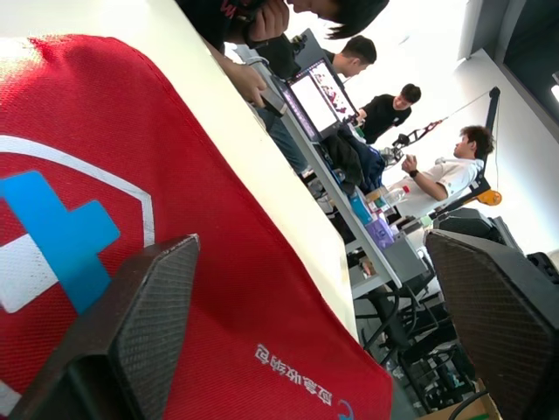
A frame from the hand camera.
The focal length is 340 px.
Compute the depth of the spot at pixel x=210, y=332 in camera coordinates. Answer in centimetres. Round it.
Approx. 10 cm
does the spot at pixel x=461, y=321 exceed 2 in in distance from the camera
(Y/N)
Y
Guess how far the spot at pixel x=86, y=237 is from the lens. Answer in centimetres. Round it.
Approx. 9 cm
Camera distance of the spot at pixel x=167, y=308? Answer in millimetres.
Approx. 75 mm
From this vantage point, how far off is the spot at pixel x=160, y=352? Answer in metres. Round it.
Approx. 0.07 m
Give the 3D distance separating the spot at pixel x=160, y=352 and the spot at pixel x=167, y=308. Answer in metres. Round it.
Approx. 0.01 m
